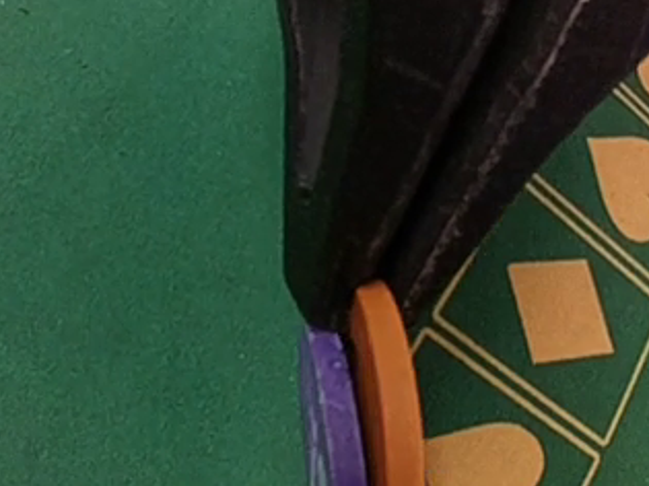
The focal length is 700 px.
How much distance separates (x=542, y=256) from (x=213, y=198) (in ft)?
0.25

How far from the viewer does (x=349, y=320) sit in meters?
0.09

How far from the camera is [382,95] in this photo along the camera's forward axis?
0.07 m

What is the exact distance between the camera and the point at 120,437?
0.12 meters

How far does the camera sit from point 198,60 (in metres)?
0.15

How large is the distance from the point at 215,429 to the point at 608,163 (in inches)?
4.70

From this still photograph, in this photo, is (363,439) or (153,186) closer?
(363,439)

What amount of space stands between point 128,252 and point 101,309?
0.041 feet

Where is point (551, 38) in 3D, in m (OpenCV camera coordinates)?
(0.022, -0.020, 0.065)

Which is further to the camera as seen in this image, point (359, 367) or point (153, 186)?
point (153, 186)

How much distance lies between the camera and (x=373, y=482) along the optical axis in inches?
2.98

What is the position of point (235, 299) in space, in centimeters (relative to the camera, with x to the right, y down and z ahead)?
(-1.7, 1.1, 13.8)

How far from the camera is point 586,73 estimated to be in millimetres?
68

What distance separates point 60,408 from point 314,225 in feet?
0.22

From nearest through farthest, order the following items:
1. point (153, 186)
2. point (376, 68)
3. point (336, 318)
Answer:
1. point (376, 68)
2. point (336, 318)
3. point (153, 186)

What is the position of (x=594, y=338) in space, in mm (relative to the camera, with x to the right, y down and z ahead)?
(65, 23, 159)

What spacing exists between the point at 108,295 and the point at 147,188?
23 mm

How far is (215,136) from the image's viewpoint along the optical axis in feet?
0.47

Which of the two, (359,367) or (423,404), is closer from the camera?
(359,367)

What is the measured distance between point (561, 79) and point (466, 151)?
13mm

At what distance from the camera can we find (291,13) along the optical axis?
0.297ft

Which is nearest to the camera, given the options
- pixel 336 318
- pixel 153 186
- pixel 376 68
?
pixel 376 68

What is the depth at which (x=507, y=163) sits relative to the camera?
0.07 metres
